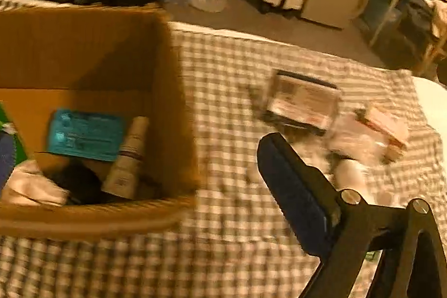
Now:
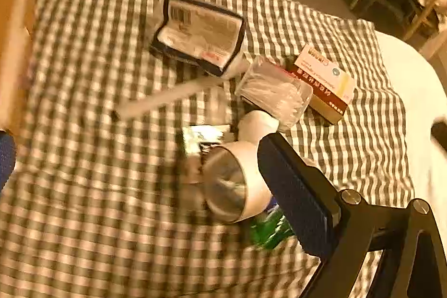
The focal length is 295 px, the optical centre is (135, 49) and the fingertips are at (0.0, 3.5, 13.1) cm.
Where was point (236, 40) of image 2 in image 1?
[331, 105]
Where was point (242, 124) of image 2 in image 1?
[338, 173]
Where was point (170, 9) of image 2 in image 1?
[281, 84]
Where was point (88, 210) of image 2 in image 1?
[241, 261]
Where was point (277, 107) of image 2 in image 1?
[361, 155]
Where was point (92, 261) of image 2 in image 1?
out of view
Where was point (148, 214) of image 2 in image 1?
[286, 254]
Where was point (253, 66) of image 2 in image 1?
[338, 124]
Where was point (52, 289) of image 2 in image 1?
out of view
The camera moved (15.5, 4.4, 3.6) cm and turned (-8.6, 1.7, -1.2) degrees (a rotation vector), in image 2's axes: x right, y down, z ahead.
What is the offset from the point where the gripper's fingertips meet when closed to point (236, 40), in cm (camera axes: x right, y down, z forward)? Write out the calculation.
Match in image 1: (331, 105)
Lens distortion: too large to triangulate
Depth ≈ 32.8 cm
Right of the camera ≈ 11.6 cm
Down from the camera ≈ -1.1 cm
From the fingertips = (right, down, depth) − fingertips = (11.6, -1.1, 32.8) − (0.0, 3.5, 13.1) = (11.6, -4.6, 19.7) cm
Between the fingers? no
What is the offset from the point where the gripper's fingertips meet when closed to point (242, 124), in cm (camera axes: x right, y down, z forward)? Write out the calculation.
Match in image 1: (338, 173)
Lens distortion: too large to triangulate
Depth ≈ 30.4 cm
Right of the camera ≈ 11.8 cm
Down from the camera ≈ 8.3 cm
From the fingertips = (right, down, depth) − fingertips = (11.8, 8.3, 30.4) − (0.0, 3.5, 13.1) = (11.8, 4.8, 17.3) cm
Between the fingers? no
